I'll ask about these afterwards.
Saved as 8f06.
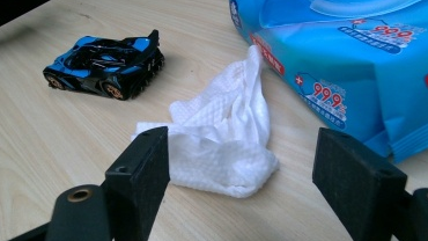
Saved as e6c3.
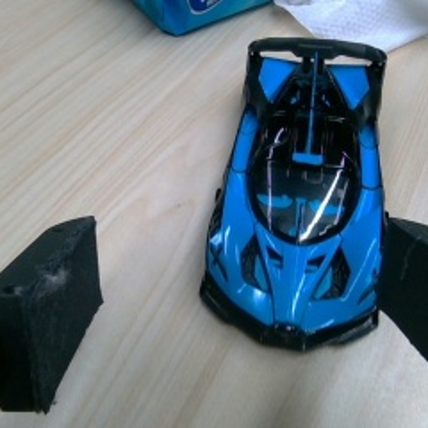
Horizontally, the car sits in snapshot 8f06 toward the left.
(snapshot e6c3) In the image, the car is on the right.
